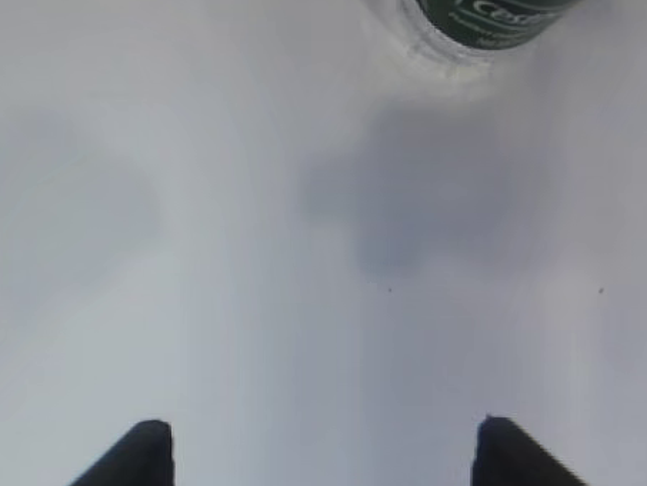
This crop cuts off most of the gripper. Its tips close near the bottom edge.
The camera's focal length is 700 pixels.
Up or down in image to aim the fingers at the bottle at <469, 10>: up
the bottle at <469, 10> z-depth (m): 0.218
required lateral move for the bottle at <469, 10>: right
